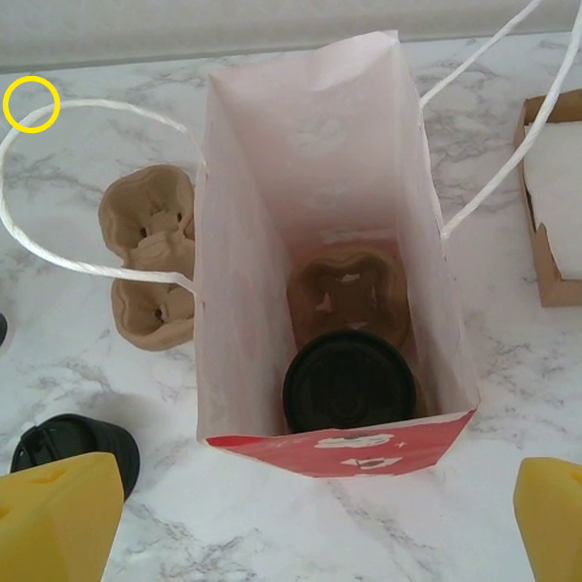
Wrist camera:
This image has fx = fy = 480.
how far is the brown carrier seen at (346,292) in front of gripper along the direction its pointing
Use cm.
36.0 centimetres

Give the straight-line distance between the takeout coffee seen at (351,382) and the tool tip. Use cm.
22.1 centimetres

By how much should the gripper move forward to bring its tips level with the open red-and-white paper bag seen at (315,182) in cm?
30.3 centimetres

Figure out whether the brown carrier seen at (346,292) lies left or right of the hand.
Right

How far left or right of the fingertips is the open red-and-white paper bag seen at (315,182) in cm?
0.3 centimetres to the left

